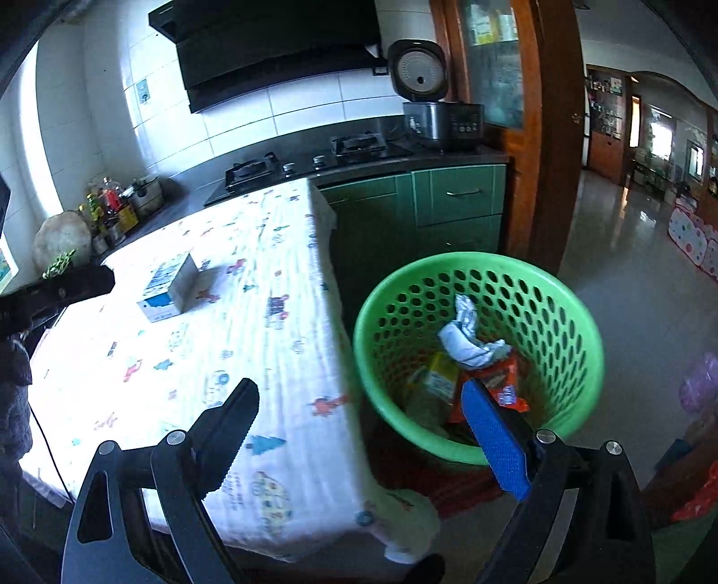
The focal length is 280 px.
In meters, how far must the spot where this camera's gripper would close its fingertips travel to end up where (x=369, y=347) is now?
0.134

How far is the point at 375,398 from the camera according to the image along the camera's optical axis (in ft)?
0.709

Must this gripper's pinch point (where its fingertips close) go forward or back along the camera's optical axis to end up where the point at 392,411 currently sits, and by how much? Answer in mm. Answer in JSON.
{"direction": "forward", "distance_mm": 75}

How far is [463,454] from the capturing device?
0.169 meters

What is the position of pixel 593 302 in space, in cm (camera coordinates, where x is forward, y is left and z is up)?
(118.8, -138.1, 1.8)

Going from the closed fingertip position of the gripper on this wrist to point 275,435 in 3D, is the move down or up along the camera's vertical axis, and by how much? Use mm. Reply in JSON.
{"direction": "down", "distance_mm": 61}

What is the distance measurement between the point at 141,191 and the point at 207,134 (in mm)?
409

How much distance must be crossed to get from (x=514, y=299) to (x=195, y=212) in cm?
90.9

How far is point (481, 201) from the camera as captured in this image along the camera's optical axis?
923 mm

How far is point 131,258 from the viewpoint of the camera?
1.843 ft

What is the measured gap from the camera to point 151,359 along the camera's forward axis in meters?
0.266

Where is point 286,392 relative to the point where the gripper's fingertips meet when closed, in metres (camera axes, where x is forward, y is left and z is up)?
(0.087, 0.060, -0.035)

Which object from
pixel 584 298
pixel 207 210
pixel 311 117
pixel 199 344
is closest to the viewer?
pixel 199 344

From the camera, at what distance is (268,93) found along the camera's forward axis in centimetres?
93.8

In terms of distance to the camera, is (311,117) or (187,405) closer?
(187,405)

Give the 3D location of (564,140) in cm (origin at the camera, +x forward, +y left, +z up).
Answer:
(65.8, -75.4, 60.0)

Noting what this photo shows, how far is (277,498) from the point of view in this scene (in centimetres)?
14.8

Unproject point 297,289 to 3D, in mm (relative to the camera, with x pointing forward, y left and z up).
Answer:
(319, 71, 18)

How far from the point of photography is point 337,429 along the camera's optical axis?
186 millimetres

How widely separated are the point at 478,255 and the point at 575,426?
0.250 meters

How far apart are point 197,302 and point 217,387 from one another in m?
0.165

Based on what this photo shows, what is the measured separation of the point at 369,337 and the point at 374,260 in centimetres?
76.7

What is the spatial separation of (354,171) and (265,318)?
67.2 cm

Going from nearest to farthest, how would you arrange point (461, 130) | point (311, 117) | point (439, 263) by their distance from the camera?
point (439, 263), point (461, 130), point (311, 117)

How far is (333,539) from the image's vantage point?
0.135m

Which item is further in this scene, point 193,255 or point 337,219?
point 337,219

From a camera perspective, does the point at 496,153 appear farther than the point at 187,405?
Yes
